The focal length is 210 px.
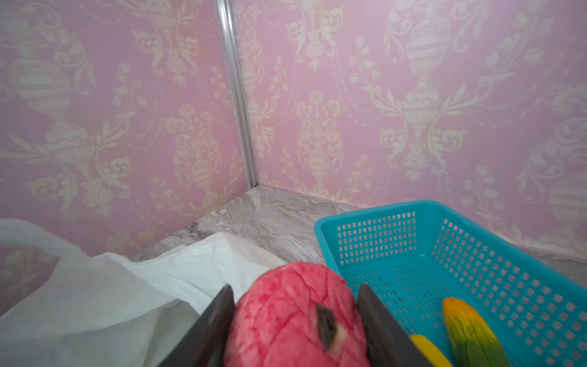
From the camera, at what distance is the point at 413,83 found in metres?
0.472

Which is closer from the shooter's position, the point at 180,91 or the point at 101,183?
the point at 101,183

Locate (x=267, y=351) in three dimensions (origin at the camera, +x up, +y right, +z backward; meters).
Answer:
(-0.051, -0.009, -0.064)

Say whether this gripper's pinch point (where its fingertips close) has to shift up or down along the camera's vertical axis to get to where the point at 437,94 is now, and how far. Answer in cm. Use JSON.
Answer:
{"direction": "up", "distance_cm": 22.6}

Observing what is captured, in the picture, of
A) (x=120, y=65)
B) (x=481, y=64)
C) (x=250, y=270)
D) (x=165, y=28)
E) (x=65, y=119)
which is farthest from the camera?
(x=165, y=28)

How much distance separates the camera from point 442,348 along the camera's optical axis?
28.0cm

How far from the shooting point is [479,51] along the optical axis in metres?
0.395

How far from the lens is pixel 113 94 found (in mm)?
504

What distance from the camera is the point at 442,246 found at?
393 millimetres

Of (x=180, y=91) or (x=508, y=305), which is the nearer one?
(x=508, y=305)

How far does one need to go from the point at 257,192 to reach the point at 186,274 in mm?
570

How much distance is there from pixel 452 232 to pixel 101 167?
0.781 m

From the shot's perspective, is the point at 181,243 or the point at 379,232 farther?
the point at 181,243

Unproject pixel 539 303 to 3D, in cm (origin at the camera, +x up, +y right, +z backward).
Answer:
(-14.6, 30.6, -25.7)

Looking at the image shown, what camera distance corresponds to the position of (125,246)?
565 mm

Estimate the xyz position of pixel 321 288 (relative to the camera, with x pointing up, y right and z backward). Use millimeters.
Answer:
(-42, 11, -84)

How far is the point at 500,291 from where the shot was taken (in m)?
0.297

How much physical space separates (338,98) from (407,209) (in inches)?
13.25

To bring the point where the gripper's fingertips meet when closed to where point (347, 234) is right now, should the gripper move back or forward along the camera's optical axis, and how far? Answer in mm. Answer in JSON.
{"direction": "forward", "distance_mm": 312}

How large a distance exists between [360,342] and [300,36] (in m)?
0.680

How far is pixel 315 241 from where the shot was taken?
50.7cm

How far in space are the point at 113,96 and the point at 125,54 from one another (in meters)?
0.105

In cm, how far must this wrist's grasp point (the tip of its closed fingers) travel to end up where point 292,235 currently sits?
45.6

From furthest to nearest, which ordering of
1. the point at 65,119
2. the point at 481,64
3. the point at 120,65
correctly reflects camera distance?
1. the point at 120,65
2. the point at 65,119
3. the point at 481,64

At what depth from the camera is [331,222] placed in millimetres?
397

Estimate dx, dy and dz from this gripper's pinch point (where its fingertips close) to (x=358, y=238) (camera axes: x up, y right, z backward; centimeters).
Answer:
(-6.0, 12.7, -31.7)

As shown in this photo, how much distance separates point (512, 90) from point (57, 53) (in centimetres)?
90.8
